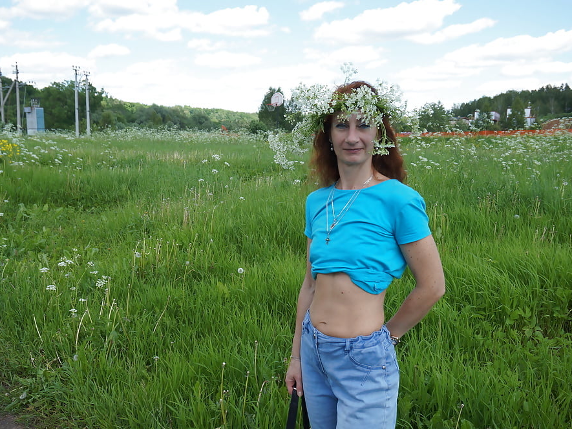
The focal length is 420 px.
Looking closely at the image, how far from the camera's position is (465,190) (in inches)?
231

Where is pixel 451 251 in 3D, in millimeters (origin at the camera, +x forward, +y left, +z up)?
(4164, -1622, -364)

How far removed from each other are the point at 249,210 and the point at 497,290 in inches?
123

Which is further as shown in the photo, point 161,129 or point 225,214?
point 161,129

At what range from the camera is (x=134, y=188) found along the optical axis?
8071 mm

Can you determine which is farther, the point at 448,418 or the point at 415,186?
the point at 415,186

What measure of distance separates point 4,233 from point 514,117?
149ft

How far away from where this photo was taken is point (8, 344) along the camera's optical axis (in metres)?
3.41

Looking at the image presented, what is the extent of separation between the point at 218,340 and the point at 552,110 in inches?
3084

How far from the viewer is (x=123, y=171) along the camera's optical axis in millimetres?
8898

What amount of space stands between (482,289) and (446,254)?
24.4 inches

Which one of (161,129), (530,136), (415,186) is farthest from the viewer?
(161,129)

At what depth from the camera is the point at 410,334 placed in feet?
10.1

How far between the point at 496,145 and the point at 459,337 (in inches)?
410

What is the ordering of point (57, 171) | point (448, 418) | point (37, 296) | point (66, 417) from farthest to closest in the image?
point (57, 171) → point (37, 296) → point (66, 417) → point (448, 418)

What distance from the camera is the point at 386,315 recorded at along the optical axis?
3.29m

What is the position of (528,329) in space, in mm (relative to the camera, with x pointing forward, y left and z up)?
(3055, -1743, -825)

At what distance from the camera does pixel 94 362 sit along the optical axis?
3040mm

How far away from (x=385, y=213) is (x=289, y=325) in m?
1.86

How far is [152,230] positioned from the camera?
5.64 meters

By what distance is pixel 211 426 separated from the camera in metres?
2.40

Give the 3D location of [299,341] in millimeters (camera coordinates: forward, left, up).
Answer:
(2006, -64, -600)

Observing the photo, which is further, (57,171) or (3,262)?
(57,171)
